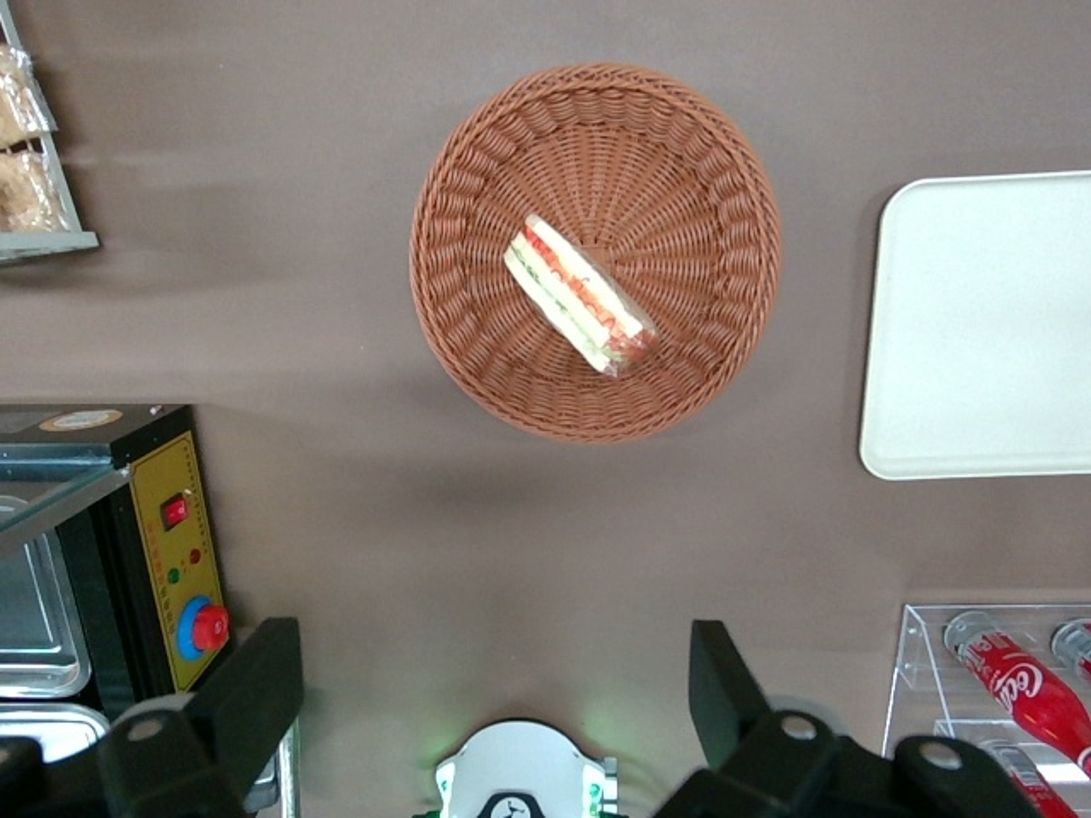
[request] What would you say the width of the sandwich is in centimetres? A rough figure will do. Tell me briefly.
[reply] Close to 6 centimeters.
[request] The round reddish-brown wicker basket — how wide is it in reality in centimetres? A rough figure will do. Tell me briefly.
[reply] About 29 centimeters, judging by the image.
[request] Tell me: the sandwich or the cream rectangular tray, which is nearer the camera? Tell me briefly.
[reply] Looks like the sandwich.
